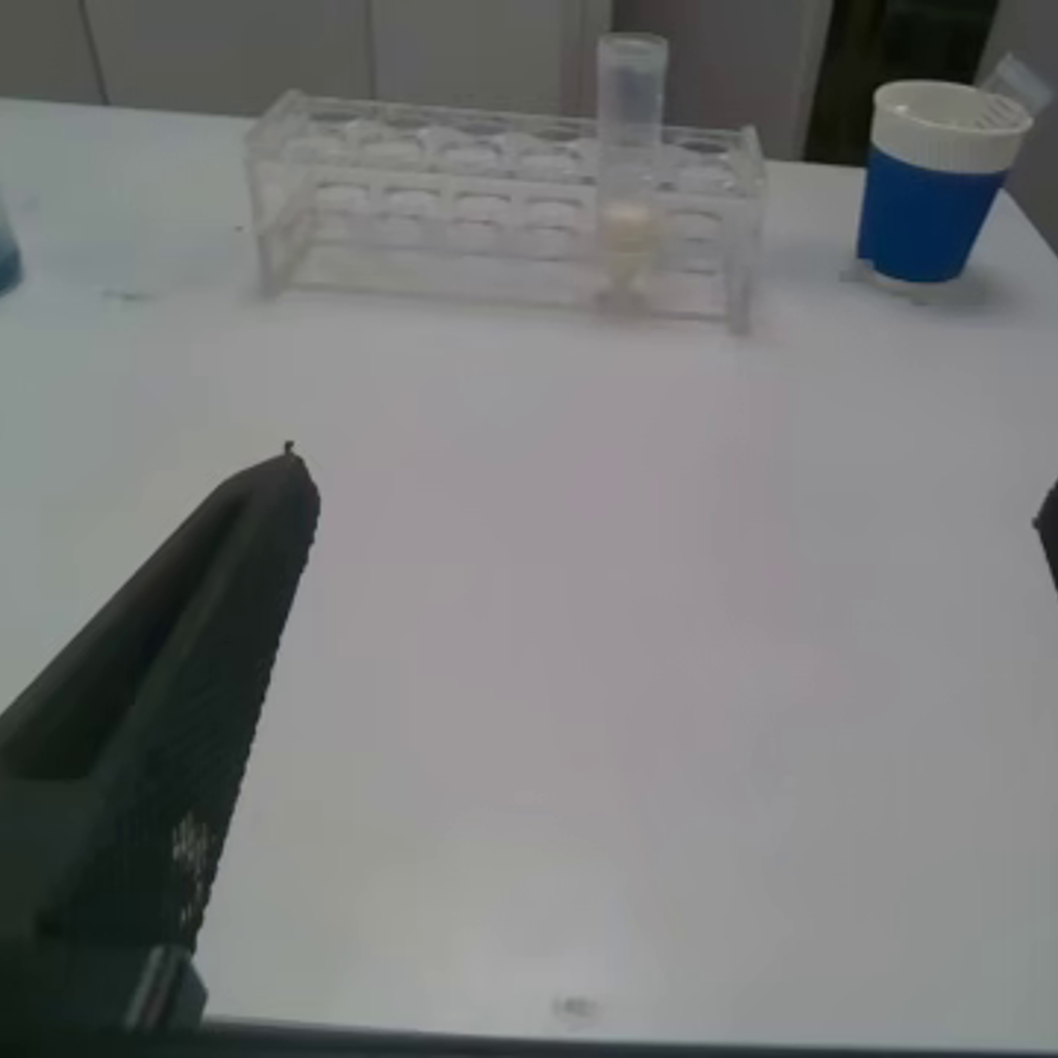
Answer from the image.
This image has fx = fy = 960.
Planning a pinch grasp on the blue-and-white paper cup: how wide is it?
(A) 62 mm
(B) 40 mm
A
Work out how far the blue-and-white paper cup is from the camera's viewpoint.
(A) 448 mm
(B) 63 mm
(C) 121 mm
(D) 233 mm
A
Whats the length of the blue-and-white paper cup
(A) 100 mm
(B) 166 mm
A
